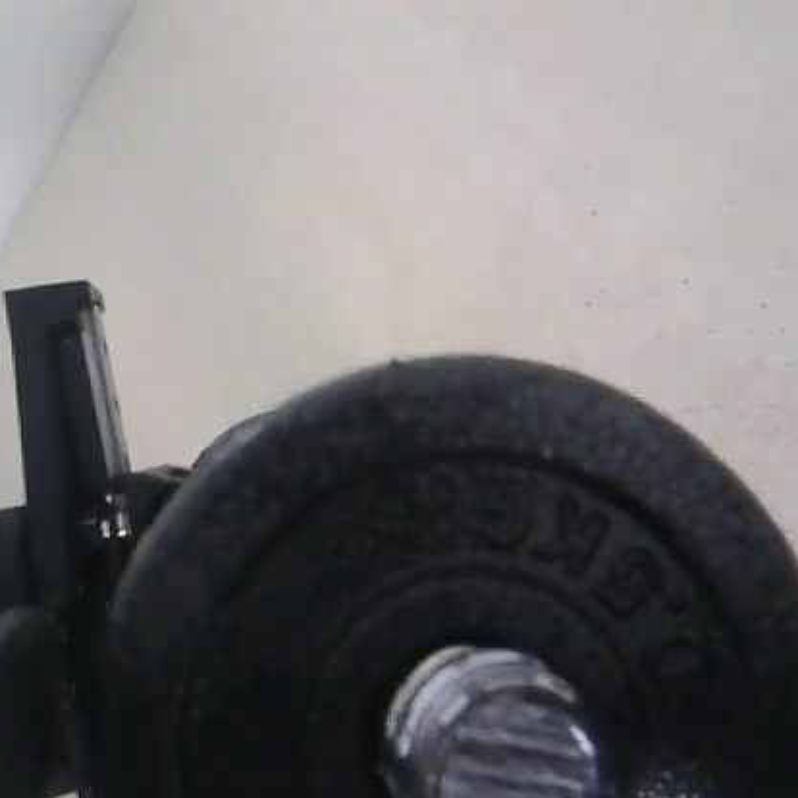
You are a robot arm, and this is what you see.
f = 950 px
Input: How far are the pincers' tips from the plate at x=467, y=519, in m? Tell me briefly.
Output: The gap from the gripper tips to the plate at x=467, y=519 is around 0.026 m.
